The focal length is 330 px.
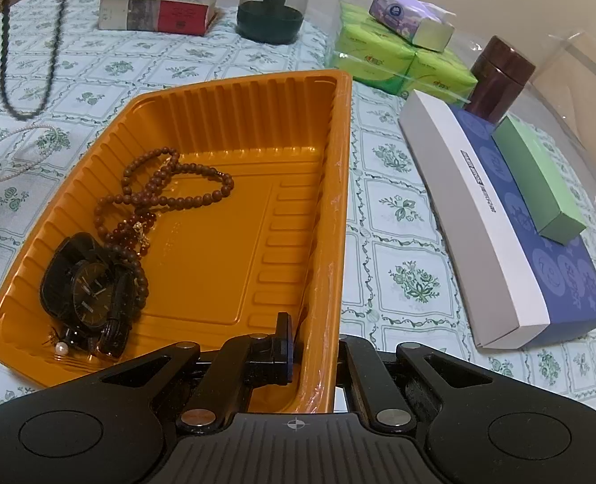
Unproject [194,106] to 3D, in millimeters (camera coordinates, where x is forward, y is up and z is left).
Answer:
(266, 119, 90)

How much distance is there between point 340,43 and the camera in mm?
450

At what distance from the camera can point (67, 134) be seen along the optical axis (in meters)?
0.28

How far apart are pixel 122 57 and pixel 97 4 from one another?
1.140 feet

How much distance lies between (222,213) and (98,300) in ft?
0.36

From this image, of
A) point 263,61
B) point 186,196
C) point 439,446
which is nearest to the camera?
point 439,446

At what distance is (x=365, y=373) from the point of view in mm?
73

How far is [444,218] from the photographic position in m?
0.33

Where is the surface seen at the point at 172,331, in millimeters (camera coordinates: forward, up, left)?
(188, -54, 76)

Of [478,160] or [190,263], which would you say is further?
[478,160]

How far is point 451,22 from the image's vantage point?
1.453 feet

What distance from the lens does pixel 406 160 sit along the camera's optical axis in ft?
1.27

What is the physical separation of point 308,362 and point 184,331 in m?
0.12

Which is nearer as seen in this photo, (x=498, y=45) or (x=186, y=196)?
(x=186, y=196)

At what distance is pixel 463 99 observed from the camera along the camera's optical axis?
0.49m

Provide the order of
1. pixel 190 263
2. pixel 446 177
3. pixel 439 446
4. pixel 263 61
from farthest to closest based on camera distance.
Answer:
1. pixel 263 61
2. pixel 446 177
3. pixel 190 263
4. pixel 439 446

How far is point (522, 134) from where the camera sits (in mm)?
364

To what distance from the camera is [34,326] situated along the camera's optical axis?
142 mm

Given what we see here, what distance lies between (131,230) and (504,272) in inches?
12.18

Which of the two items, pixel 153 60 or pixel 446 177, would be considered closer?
pixel 446 177

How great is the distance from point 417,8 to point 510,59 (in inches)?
7.86

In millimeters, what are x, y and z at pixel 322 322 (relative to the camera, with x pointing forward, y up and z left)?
(102, -25, -8)

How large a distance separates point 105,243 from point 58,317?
0.08 m
